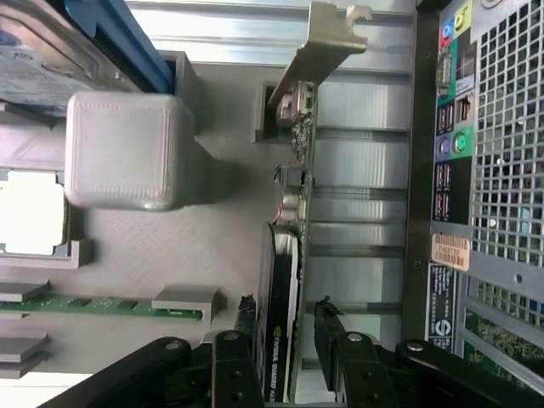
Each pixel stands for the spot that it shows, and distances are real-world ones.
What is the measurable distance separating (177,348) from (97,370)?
17.0 cm

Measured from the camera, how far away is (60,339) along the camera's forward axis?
0.221 m

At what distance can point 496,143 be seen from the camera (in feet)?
0.514

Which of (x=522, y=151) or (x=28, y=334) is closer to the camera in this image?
(x=522, y=151)

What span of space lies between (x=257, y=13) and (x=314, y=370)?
246 millimetres

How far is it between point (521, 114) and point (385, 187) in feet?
0.311

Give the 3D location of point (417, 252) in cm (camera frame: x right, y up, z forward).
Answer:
(9.4, -2.9, 21.5)

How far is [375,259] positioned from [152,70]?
17.7 centimetres

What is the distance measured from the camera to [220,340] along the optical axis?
0.100 meters

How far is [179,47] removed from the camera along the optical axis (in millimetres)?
221

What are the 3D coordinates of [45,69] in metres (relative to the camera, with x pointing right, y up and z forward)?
(-0.088, 0.054, 0.129)

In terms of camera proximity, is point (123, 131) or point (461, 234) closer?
point (123, 131)

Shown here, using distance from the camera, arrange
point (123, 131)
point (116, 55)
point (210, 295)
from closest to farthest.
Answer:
point (123, 131)
point (116, 55)
point (210, 295)

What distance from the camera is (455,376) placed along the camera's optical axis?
0.084 metres

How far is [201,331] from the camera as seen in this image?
0.729 feet

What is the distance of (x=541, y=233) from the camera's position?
130 millimetres

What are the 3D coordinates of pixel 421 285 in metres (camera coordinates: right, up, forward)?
(0.097, -0.050, 0.216)

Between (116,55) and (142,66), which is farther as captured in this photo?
(142,66)

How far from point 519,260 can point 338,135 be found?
12.7cm

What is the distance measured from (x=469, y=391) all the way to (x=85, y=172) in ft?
0.347

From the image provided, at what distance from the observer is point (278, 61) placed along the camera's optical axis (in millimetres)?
223

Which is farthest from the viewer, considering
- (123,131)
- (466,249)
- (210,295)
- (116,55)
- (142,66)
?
(210,295)

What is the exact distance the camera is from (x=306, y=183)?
14.8 centimetres
